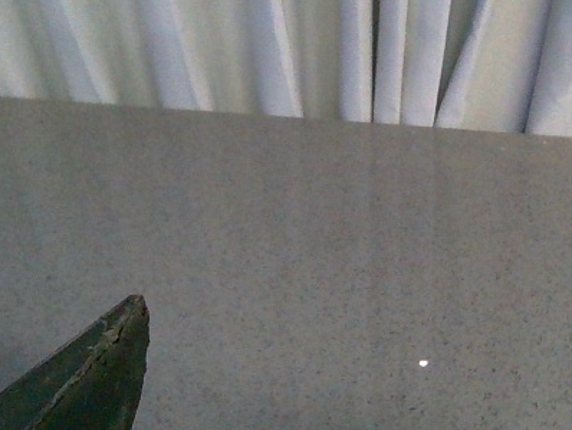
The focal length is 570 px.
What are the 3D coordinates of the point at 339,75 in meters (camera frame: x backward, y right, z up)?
(-0.665, 0.064, 0.165)

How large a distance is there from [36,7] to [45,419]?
772 millimetres

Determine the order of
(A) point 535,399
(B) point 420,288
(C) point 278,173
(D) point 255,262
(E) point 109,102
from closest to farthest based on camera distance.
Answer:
(A) point 535,399 < (B) point 420,288 < (D) point 255,262 < (C) point 278,173 < (E) point 109,102

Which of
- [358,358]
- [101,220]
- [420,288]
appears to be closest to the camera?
[358,358]

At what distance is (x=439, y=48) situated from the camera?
0.59m

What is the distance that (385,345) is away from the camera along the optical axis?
396 millimetres

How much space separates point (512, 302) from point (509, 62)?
30.3cm

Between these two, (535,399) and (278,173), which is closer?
(535,399)

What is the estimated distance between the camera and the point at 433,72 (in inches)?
24.12

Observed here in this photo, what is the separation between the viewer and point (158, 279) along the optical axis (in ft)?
1.56

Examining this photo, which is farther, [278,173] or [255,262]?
[278,173]

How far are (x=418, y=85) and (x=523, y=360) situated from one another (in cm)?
35.7

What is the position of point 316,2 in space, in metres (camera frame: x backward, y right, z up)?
(-0.632, 0.035, 0.240)

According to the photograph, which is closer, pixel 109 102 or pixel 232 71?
pixel 232 71

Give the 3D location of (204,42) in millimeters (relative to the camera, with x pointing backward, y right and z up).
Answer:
(-705, -99, 212)

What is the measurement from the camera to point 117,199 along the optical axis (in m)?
0.58

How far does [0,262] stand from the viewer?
1.672 feet

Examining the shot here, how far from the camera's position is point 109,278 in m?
0.48

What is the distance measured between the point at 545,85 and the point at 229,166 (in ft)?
1.15

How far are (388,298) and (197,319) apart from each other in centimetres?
14.3

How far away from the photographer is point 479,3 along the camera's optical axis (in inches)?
21.49

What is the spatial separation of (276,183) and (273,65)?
0.562ft

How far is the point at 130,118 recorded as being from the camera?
739 mm
